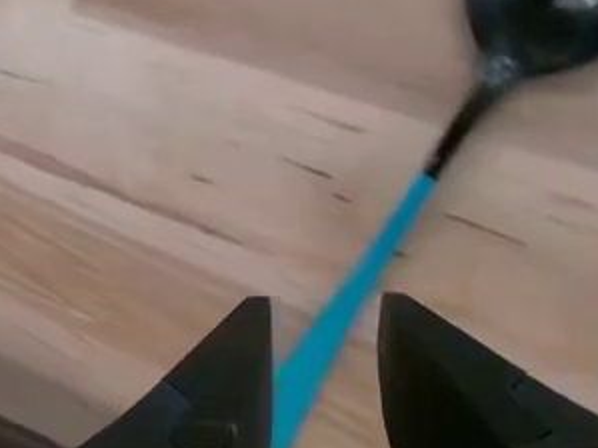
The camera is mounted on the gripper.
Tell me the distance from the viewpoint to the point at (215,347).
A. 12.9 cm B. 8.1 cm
B.
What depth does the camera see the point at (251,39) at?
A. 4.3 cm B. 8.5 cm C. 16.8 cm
C.
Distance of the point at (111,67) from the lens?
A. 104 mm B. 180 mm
B.
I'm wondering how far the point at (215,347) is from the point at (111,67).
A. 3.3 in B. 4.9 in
B.
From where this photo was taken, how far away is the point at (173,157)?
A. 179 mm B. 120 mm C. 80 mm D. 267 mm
A.
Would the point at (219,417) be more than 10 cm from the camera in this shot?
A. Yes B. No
B.
